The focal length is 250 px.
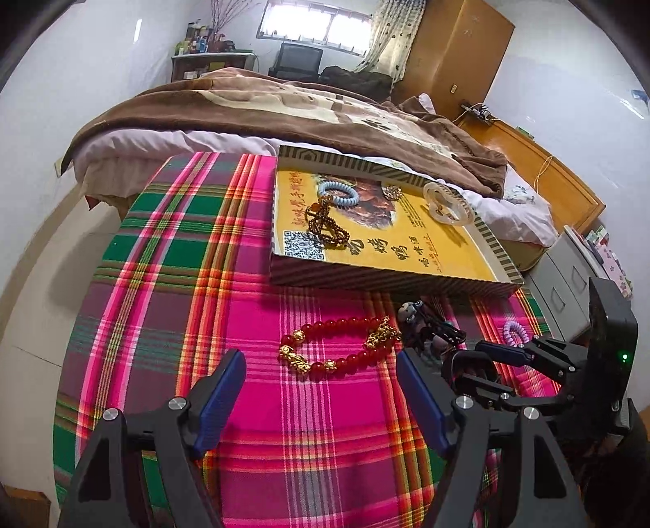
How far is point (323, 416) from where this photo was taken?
0.462 feet

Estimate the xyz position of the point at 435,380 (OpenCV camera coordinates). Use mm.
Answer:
(44, 46, 86)

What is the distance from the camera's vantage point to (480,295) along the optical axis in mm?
263

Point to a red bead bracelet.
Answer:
(337, 342)

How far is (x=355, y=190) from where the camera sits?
349 mm

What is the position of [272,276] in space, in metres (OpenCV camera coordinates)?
(-0.041, 0.009, 0.195)

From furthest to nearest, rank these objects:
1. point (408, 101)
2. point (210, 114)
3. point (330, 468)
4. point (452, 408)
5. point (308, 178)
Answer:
point (408, 101) > point (210, 114) > point (308, 178) > point (330, 468) > point (452, 408)

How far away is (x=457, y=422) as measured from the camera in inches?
2.53

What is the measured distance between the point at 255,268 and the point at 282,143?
1.446ft

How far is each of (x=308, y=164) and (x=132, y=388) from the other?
348mm

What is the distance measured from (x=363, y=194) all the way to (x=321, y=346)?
0.783 ft

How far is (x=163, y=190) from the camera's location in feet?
0.842

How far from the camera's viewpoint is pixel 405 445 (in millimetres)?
135

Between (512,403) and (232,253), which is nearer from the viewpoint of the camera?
(512,403)

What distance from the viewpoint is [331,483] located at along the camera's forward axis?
10.9 cm

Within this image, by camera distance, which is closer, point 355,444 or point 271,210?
point 355,444

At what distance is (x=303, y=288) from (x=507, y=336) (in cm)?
24.1

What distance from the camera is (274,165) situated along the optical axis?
1.165 feet
